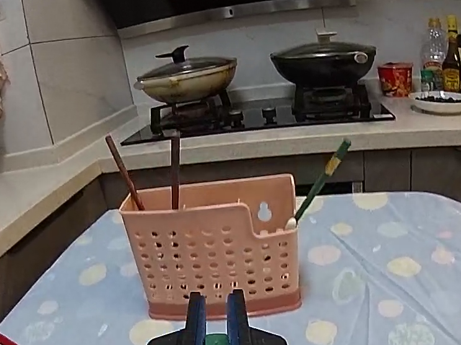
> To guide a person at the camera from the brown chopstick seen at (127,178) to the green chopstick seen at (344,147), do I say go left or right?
Right.
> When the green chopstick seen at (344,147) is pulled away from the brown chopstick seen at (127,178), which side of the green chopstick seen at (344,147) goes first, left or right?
Right.
